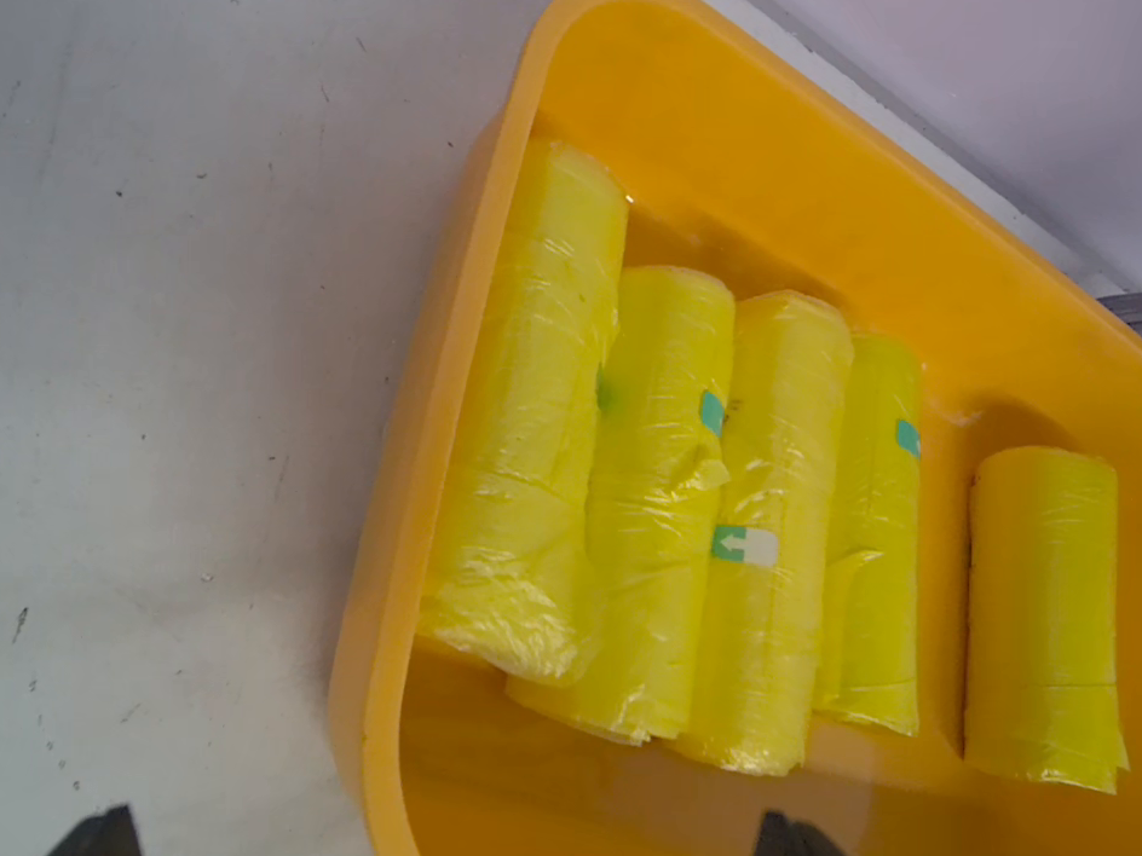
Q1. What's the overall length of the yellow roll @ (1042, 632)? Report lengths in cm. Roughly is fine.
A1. 13

